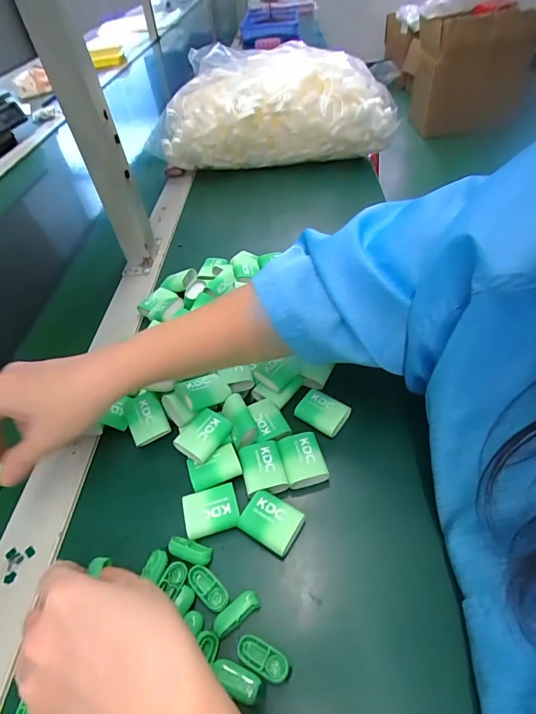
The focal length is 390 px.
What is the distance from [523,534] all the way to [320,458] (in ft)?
0.485

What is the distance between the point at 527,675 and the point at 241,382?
0.271 meters

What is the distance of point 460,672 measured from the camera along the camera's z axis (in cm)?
25.7

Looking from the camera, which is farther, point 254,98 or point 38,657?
point 254,98

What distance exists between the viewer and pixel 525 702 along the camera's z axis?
0.195 m

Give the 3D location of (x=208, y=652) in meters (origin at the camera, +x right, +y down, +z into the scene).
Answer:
(-0.038, 0.190, 0.249)

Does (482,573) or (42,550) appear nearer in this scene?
(482,573)

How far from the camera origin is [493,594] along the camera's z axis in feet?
0.754

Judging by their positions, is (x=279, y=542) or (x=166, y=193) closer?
(x=279, y=542)

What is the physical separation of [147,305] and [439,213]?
344 millimetres

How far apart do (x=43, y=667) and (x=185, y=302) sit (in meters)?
0.333

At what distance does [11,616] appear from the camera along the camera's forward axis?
276 millimetres

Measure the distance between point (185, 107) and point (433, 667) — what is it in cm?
79.4

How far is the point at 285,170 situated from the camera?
0.747 metres

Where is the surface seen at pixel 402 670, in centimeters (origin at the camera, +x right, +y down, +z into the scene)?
(9.3, 21.6, 26.7)

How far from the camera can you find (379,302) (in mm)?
278

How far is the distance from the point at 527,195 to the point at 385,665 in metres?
0.315

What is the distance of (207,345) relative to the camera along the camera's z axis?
28.9 cm

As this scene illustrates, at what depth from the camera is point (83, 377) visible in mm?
270

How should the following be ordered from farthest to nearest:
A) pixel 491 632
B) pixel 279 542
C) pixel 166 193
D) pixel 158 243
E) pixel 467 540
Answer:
pixel 166 193
pixel 158 243
pixel 279 542
pixel 467 540
pixel 491 632

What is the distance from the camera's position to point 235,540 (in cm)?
31.0

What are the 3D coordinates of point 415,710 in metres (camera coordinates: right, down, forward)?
(0.095, 0.229, 0.251)

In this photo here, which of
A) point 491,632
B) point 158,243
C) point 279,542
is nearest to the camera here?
point 491,632
